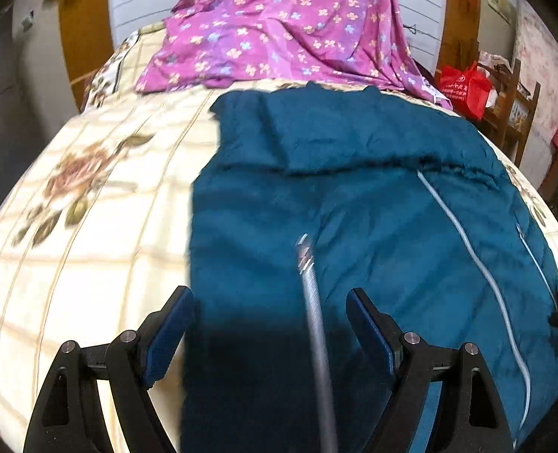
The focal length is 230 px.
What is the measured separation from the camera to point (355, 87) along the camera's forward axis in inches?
24.22

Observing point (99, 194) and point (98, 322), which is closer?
point (98, 322)

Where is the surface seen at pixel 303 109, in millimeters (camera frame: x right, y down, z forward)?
(30, -139, 247)

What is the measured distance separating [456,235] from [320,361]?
18.6 centimetres

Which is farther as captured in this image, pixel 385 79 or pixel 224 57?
pixel 385 79

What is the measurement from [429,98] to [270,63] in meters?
0.706

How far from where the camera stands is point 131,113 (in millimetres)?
424

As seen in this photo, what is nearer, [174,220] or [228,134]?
[174,220]

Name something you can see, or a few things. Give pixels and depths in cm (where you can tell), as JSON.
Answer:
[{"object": "cream floral bedsheet", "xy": [85, 213], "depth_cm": 21.4}, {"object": "silver zipper", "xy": [316, 325], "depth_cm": 13.3}, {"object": "red bag", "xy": [464, 90]}, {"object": "teal puffer jacket", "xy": [347, 221], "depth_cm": 19.1}, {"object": "purple flowered cloth", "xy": [272, 37], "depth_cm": 60.1}]

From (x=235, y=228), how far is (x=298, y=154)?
0.105m

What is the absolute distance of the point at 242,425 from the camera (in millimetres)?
89

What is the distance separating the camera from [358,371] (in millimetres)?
113

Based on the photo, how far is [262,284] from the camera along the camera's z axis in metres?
0.150

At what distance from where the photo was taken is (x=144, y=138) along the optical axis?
33.0cm

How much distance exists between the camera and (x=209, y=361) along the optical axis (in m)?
0.113

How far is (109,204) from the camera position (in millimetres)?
223

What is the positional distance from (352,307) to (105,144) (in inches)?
18.83

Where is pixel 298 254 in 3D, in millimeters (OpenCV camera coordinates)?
(15, 20, 169)
